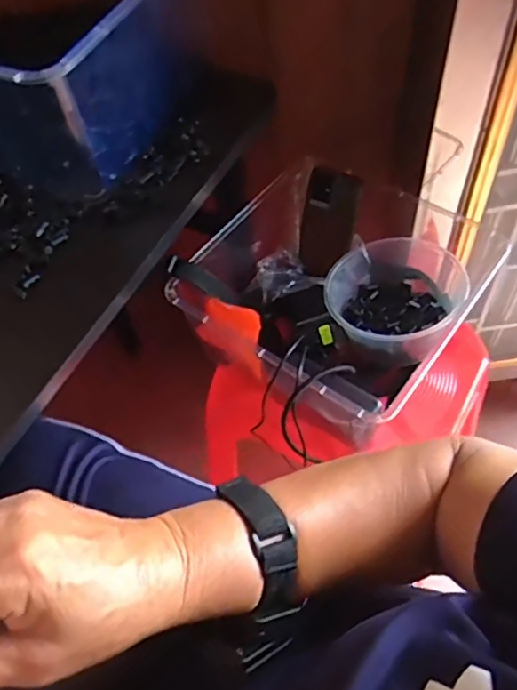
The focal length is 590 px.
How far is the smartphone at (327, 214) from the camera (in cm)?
78.3
